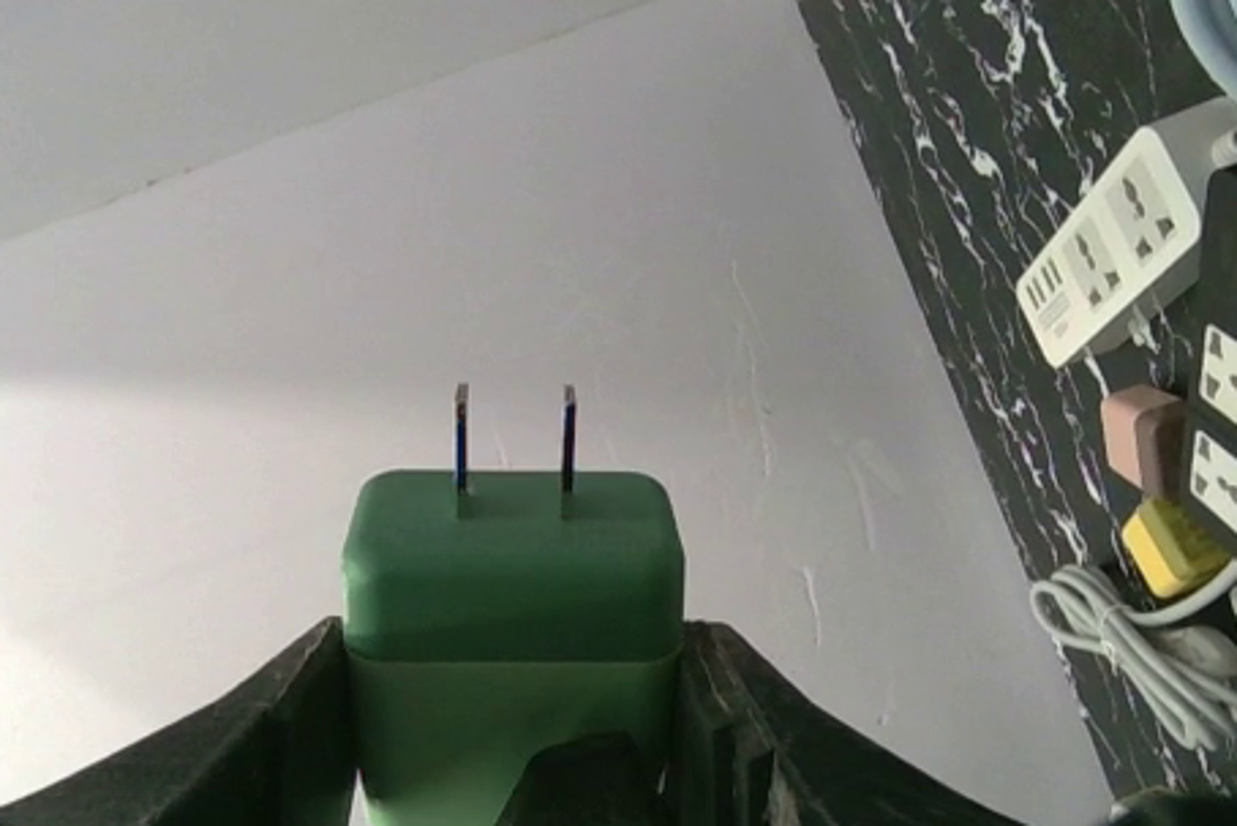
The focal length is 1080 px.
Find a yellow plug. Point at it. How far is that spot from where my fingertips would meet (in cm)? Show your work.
Where the fingertips would meet: at (521, 638), depth ≈ 14.9 cm
Yellow plug: at (1172, 554), depth ≈ 48.4 cm
Ahead = object depth - fingertip depth = 48.4 - 14.9 = 33.5 cm
Right of the fingertips ≈ 27.8 cm
Down from the fingertips ≈ 0.0 cm
Straight-line distance = √(ahead² + right² + down²) = √(33.5² + 27.8² + 0.0²) = 43.5 cm
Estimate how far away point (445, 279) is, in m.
0.81
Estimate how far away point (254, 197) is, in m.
0.82
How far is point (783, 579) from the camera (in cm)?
78.2
